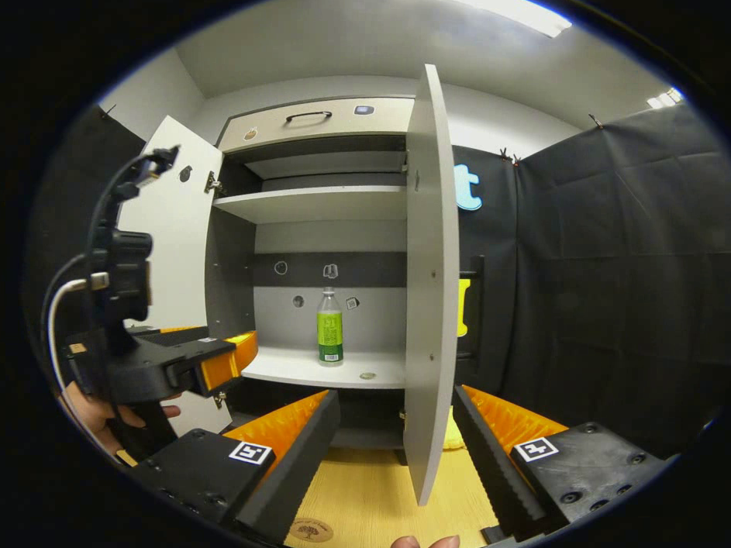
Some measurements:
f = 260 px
From the viewpoint of this photo, the spot at pixel [200, 308] is 463 mm away.
Of the spot at pixel [362, 372] and the spot at pixel [315, 220], the more remote from the camera is the spot at pixel [315, 220].
The extra depth of the spot at pixel [577, 230] over the spot at pixel [312, 150] is 144 mm.
